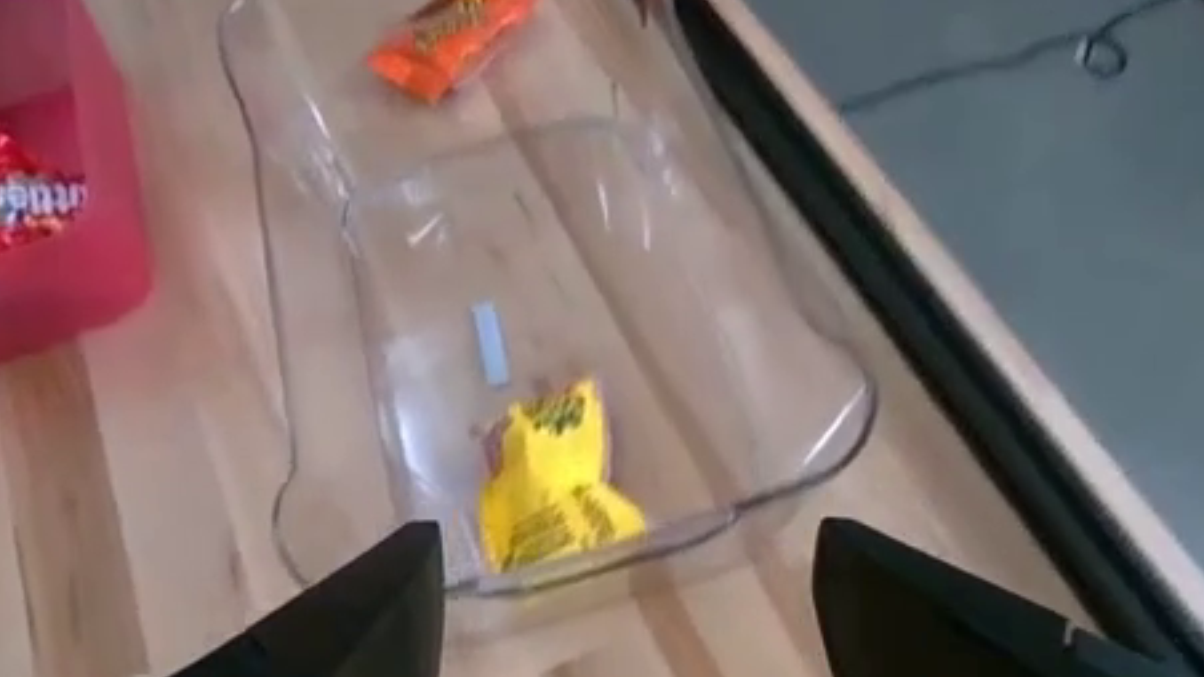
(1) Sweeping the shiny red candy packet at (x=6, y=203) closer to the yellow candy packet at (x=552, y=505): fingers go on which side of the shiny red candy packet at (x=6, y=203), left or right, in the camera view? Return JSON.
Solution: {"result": "left"}
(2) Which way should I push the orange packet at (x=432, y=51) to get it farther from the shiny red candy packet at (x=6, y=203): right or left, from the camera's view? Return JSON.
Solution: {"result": "right"}
